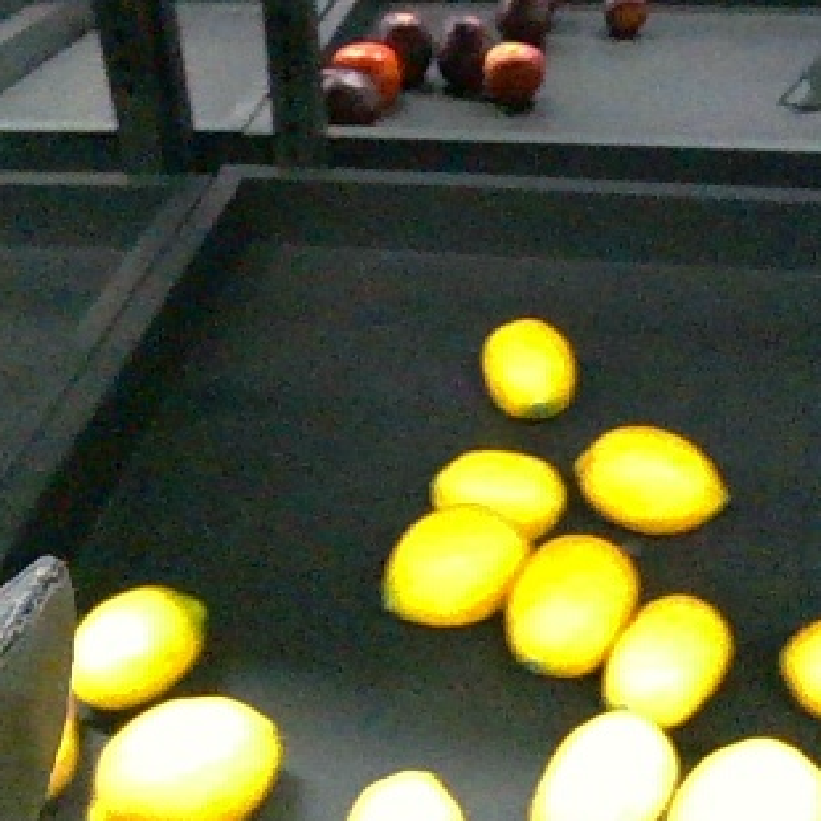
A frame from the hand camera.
From the image, the width of the smooth yellow oval lemon at (644, 475) is estimated at 8.0 cm.
Relative to the camera, the smooth yellow oval lemon at (644, 475) sits at a depth of 65.1 cm.
